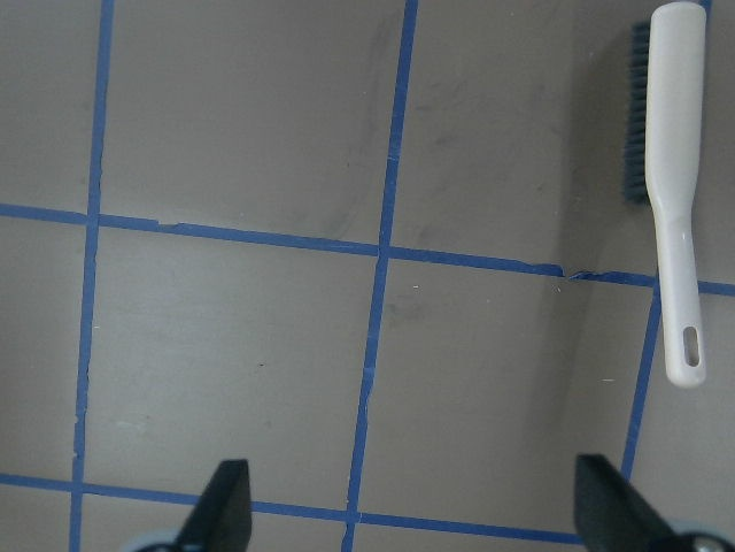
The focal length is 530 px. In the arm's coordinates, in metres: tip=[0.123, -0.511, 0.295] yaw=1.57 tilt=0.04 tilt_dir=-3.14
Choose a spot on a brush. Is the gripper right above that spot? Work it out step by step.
Brush: pixel (667, 51)
Going straight down, the gripper lands at: (385, 325)
Gap right in the image ≈ 0.207 m
Gap up in the image ≈ 0.205 m
Image right, in the arm's axes = (cos(yaw), sin(yaw)) = (cos(1.57), sin(1.57)) = (0.001, 1.000)
Image up, in the arm's axes = (-sin(yaw), cos(yaw)) = (-1.000, 0.001)
Move = gap right · image right + gap up · image up = 0.207 · (0.001, 1.000) + 0.205 · (-1.000, 0.001) = (-0.205, 0.207) m
Target = tip + move = (0.123, -0.511) + (-0.205, 0.207) = (-0.082, -0.304) m
Distance to move = √((-0.205)² + 0.207²) = 0.291 m
Lined up (within 0.02 m)? 0.291 ≥ 0.02, so no
